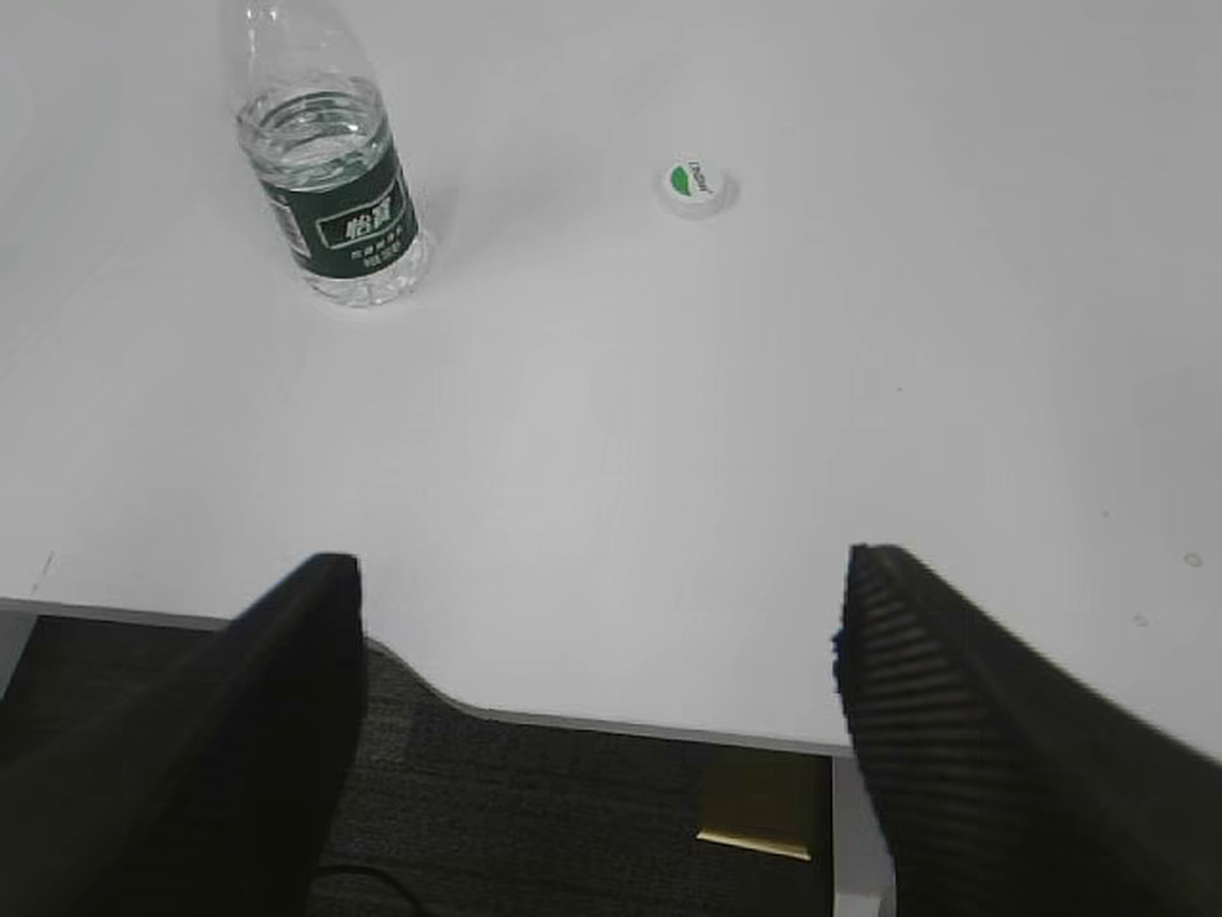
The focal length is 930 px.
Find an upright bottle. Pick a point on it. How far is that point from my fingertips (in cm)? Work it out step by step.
Where the fingertips would meet: pixel (607, 620), depth ≈ 12.1 cm
Upright bottle: pixel (340, 190), depth ≈ 37.9 cm
Forward = object depth - fingertip depth = 37.9 - 12.1 = 25.8 cm
Right of the fingertips ≈ -11.0 cm
Down from the fingertips ≈ -12.0 cm
Straight-line distance = √(forward² + right² + down²) = √(25.8² + (-11.0)² + (-12.0)²) = 30.5 cm
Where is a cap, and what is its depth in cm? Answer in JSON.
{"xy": [695, 186], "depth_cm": 46.1}
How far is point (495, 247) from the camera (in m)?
0.46
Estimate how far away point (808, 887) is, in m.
0.94
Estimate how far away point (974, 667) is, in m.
0.09
